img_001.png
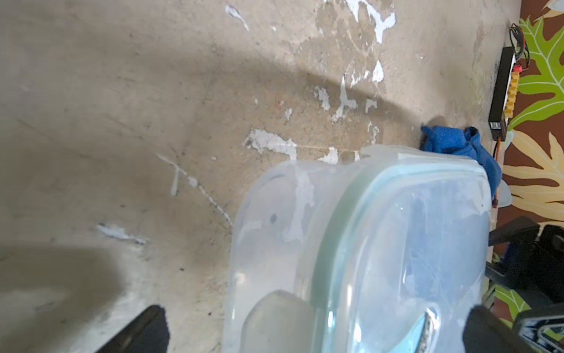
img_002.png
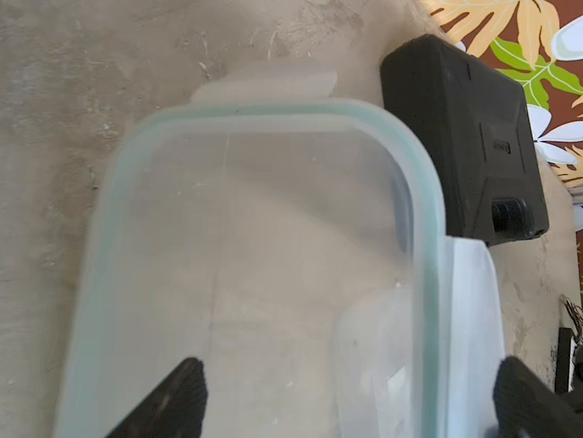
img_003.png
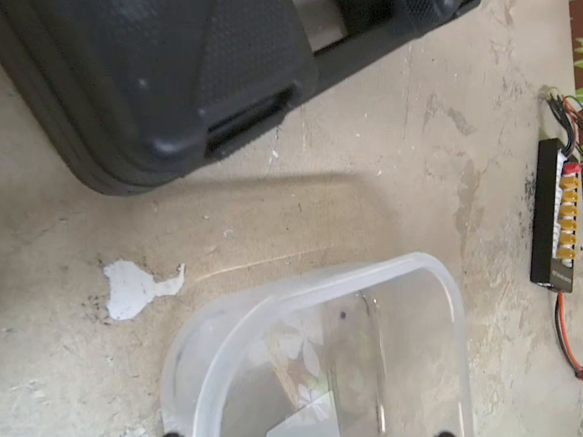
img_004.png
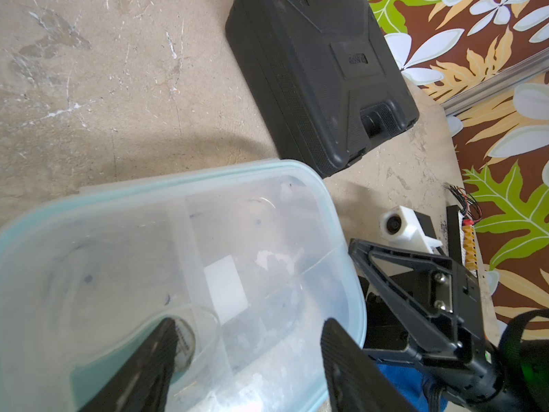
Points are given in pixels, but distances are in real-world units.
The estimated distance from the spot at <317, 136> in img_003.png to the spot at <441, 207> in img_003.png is 5in.
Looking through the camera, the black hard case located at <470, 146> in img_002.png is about 12in away.
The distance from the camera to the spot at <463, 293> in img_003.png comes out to 12in.
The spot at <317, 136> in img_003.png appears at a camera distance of 8in.
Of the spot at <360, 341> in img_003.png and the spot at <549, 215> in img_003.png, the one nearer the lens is the spot at <360, 341> in img_003.png.
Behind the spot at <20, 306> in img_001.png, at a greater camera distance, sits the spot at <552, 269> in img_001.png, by 6in.
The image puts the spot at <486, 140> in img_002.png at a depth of 13in.
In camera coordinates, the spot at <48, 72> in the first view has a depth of 4in.
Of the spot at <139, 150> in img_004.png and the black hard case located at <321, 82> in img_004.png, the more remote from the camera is the black hard case located at <321, 82> in img_004.png.
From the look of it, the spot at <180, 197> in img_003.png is 7in from the camera.
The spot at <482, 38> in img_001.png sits 15in from the camera.
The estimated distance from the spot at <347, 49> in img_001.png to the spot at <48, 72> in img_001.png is 6in.
